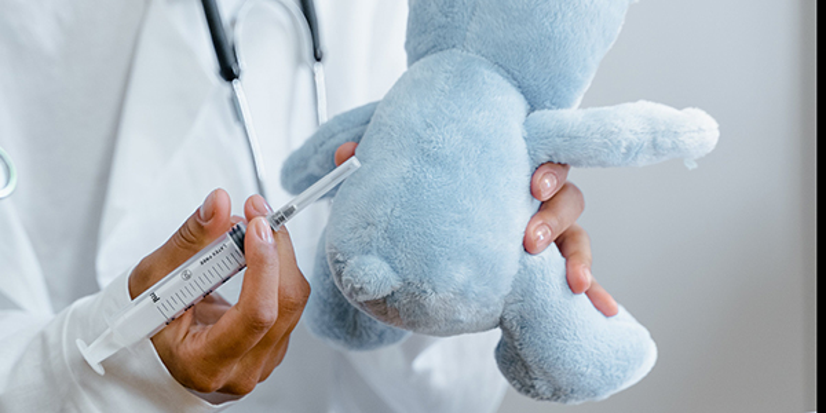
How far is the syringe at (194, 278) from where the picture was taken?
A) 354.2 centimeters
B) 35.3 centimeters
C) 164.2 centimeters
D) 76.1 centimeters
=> B
